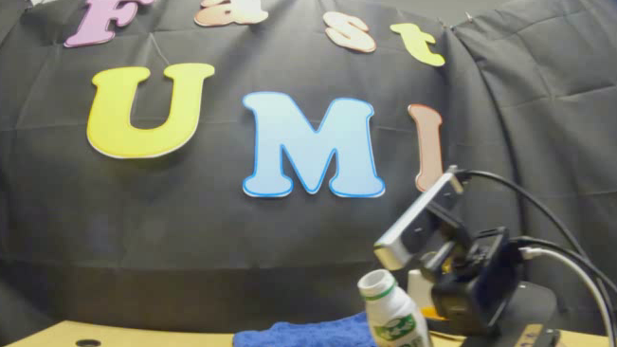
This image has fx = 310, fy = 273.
How far from the camera would you say the spot at pixel (47,253) is (inches)? A rough figure will do. I'd estimate 20 inches.
Tell me the distance from the viewpoint to the spot at pixel (111,179). In inches, please. A rough figure will do. 24 inches from the camera.
Estimate how far from the lens the spot at pixel (257,228) is. In inches, please. A rough figure will do. Somewhere near 27 inches.
Please give distance of the spot at pixel (47,253) from the spot at pixel (111,179). In inches, please. A rough figure will do. About 11 inches.
So which is further, the spot at pixel (340,32) or the spot at pixel (334,268)? Probably the spot at pixel (340,32).
